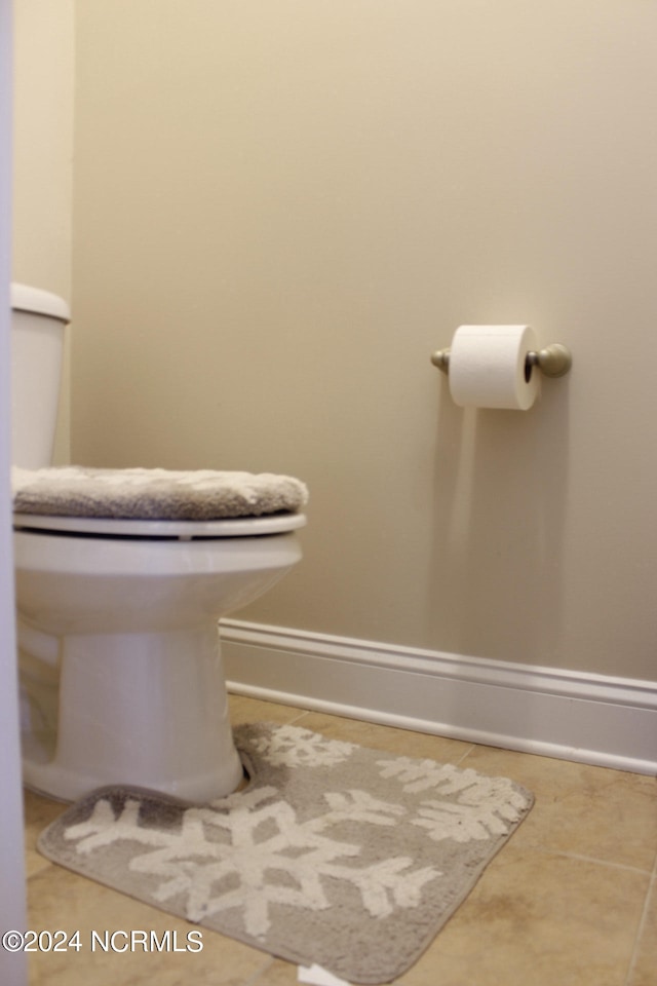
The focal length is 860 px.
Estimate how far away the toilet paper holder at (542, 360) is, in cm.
126.7
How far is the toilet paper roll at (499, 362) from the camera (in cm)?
122.8
